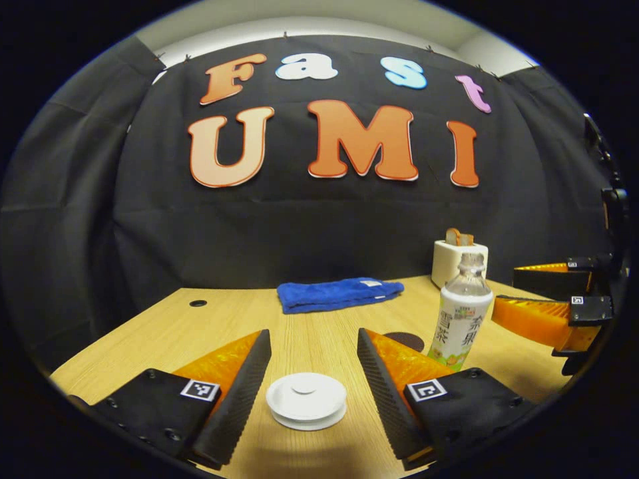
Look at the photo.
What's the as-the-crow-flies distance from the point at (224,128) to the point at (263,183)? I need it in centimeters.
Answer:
28.5
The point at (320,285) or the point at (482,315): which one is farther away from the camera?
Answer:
point at (320,285)
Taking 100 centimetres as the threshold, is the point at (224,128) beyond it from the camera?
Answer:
No.
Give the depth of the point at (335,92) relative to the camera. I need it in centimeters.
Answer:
56.8
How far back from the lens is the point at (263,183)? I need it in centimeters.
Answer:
62.0
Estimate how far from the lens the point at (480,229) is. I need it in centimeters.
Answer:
63.2
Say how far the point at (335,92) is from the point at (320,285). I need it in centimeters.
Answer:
74.2
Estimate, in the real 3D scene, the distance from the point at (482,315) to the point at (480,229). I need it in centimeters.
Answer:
66.2
